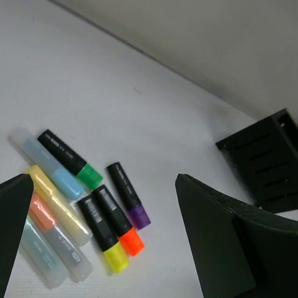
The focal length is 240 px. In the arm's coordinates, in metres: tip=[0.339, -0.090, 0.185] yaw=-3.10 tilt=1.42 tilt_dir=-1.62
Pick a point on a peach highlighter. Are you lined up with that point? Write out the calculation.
Peach highlighter: pixel (51, 226)
Where the gripper would land if lowered straight down: (33, 228)
Offset right in the picture ≈ 0.021 m
Offset up in the picture ≈ 0.004 m
Picture right, in the arm's axes = (cos(yaw), sin(yaw)) = (cos(-3.10), sin(-3.10)) = (-0.999, -0.042)
Picture up, in the arm's axes = (-sin(yaw), cos(yaw)) = (0.042, -0.999)
Move = offset right × picture right + offset up × picture up = 0.021 × (-0.999, -0.042) + 0.004 × (0.042, -0.999) = (-0.021, -0.005) m
Goal = tip + move = (0.339, -0.090) + (-0.021, -0.005) = (0.318, -0.095) m
Distance to move = √((-0.021)² + (-0.005)²) = 0.022 m
Lined up (within 0.02 m)? 0.022 ≥ 0.02, so no
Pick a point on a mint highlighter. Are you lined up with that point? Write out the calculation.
Mint highlighter: pixel (39, 247)
Where the gripper would land if lowered straight down: (33, 228)
Offset right in the picture ≈ 0.012 m
Offset up in the picture ≈ -0.020 m
Picture right, in the arm's axes = (cos(yaw), sin(yaw)) = (cos(-3.10), sin(-3.10)) = (-0.999, -0.042)
Picture up, in the arm's axes = (-sin(yaw), cos(yaw)) = (0.042, -0.999)
Move = offset right × picture right + offset up × picture up = 0.012 × (-0.999, -0.042) + (-0.020) × (0.042, -0.999) = (-0.013, 0.019) m
Goal = tip + move = (0.339, -0.090) + (-0.013, 0.019) = (0.326, -0.071) m
Distance to move = √((-0.013)² + 0.019²) = 0.023 m
Lined up (within 0.02 m)? 0.023 ≥ 0.02, so no
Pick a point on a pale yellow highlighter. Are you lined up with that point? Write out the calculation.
Pale yellow highlighter: pixel (58, 202)
Where the gripper would land if lowered straight down: (33, 228)
Offset right in the picture ≈ 0.026 m
Offset up in the picture ≈ 0.034 m
Picture right, in the arm's axes = (cos(yaw), sin(yaw)) = (cos(-3.10), sin(-3.10)) = (-0.999, -0.042)
Picture up, in the arm's axes = (-sin(yaw), cos(yaw)) = (0.042, -0.999)
Move = offset right × picture right + offset up × picture up = 0.026 × (-0.999, -0.042) + 0.034 × (0.042, -0.999) = (-0.025, -0.035) m
Goal = tip + move = (0.339, -0.090) + (-0.025, -0.035) = (0.314, -0.125) m
Distance to move = √((-0.025)² + (-0.035)²) = 0.043 m
Lined up (within 0.02 m)? 0.043 ≥ 0.02, so no
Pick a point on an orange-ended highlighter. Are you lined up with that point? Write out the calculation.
Orange-ended highlighter: pixel (117, 220)
Where the gripper would land if lowered straight down: (33, 228)
Offset right in the picture ≈ 0.109 m
Offset up in the picture ≈ 0.020 m
Picture right, in the arm's axes = (cos(yaw), sin(yaw)) = (cos(-3.10), sin(-3.10)) = (-0.999, -0.042)
Picture up, in the arm's axes = (-sin(yaw), cos(yaw)) = (0.042, -0.999)
Move = offset right × picture right + offset up × picture up = 0.109 × (-0.999, -0.042) + 0.020 × (0.042, -0.999) = (-0.108, -0.025) m
Goal = tip + move = (0.339, -0.090) + (-0.108, -0.025) = (0.231, -0.115) m
Distance to move = √((-0.108)² + (-0.025)²) = 0.111 m
Lined up (within 0.02 m)? 0.111 ≥ 0.02, so no
